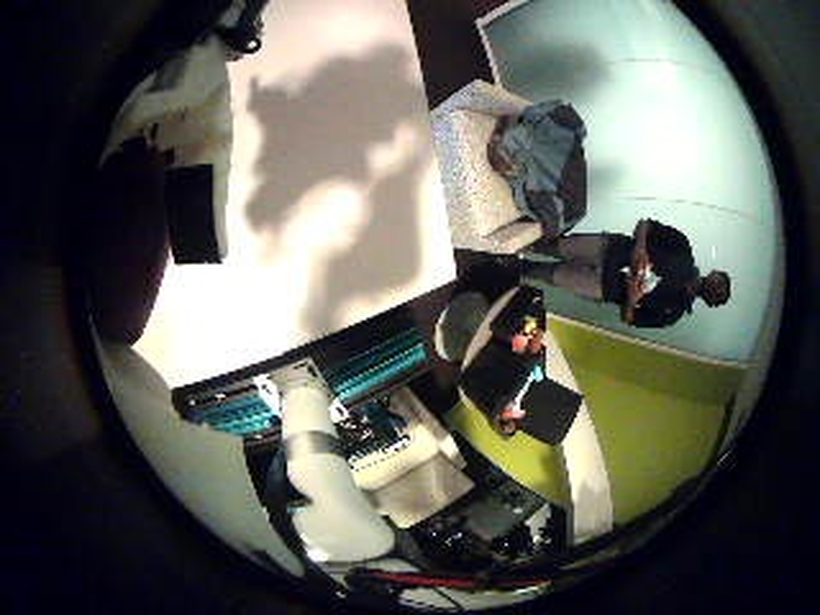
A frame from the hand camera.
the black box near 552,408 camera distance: 670 mm.
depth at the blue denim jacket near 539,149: 923 mm.
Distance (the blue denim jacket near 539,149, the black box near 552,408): 1378 mm.
